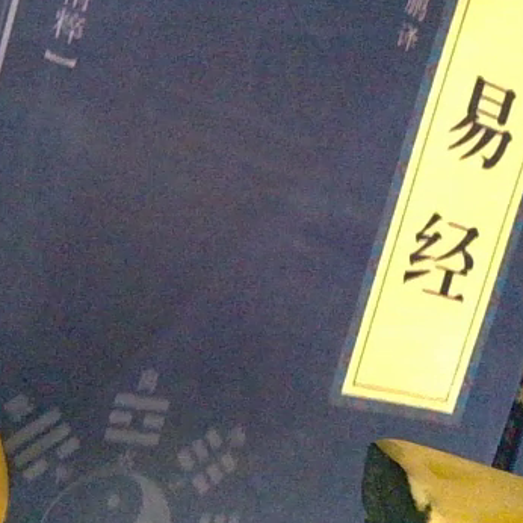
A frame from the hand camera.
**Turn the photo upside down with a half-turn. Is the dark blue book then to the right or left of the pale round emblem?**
left

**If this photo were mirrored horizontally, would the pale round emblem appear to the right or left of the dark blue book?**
right

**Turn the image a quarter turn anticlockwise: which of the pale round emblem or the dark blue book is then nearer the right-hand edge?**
the pale round emblem

